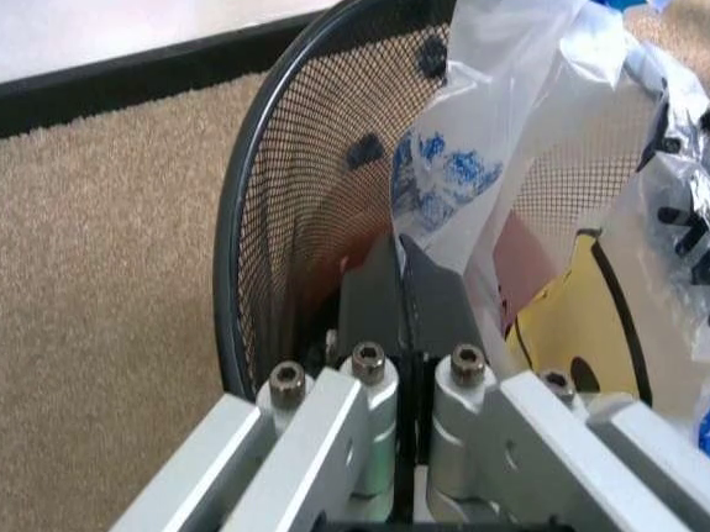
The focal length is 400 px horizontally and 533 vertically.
> distance camera point (204,157)
Measure in centimetres. Round it. Reply in plain English.
Around 44 cm.
> distance camera point (143,248)
Measure in centimetres. Round it. Reply in plain English.
Around 41 cm.
> distance camera point (8,126)
Measure in centimetres. Round it. Reply in plain English.
Around 41 cm.
